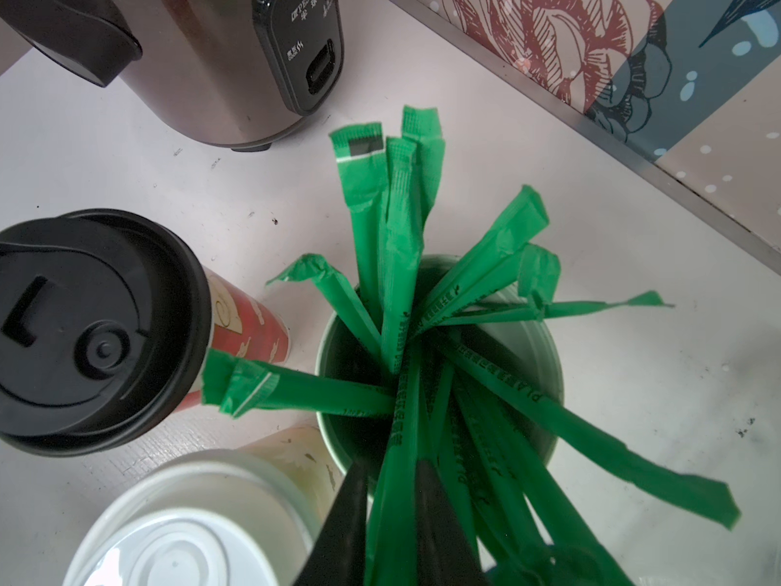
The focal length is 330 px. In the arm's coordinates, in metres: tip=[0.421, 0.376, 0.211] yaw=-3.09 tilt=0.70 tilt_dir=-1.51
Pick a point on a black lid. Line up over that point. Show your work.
Black lid: pixel (72, 324)
Going straight down, the gripper lands at: (392, 477)
Gap right in the image ≈ -0.112 m
Gap up in the image ≈ 0.041 m
Image right, in the arm's axes = (cos(yaw), sin(yaw)) = (cos(-3.09), sin(-3.09)) = (-0.999, -0.052)
Image up, in the arm's axes = (-sin(yaw), cos(yaw)) = (0.052, -0.999)
Move = gap right × image right + gap up × image up = -0.112 × (-0.999, -0.052) + 0.041 × (0.052, -0.999) = (0.114, -0.035) m
New position = tip + move = (0.421, 0.376) + (0.114, -0.035) = (0.535, 0.341) m
Distance to move = √(0.114² + (-0.035)²) = 0.119 m
Lined up before the move (within 0.02 m)? 0.119 ≥ 0.02, so no
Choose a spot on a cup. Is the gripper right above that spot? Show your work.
Cup: pixel (219, 521)
Going straight down, the gripper lands at: (392, 477)
Gap right in the image ≈ -0.055 m
Gap up in the image ≈ -0.016 m
Image right, in the arm's axes = (cos(yaw), sin(yaw)) = (cos(-3.09), sin(-3.09)) = (-0.999, -0.052)
Image up, in the arm's axes = (-sin(yaw), cos(yaw)) = (0.052, -0.999)
Move = gap right × image right + gap up × image up = -0.055 × (-0.999, -0.052) + (-0.016) × (0.052, -0.999) = (0.054, 0.019) m
New position = tip + move = (0.421, 0.376) + (0.054, 0.019) = (0.475, 0.395) m
Distance to move = √(0.054² + 0.019²) = 0.057 m
Lined up (within 0.02 m)? 0.057 ≥ 0.02, so no
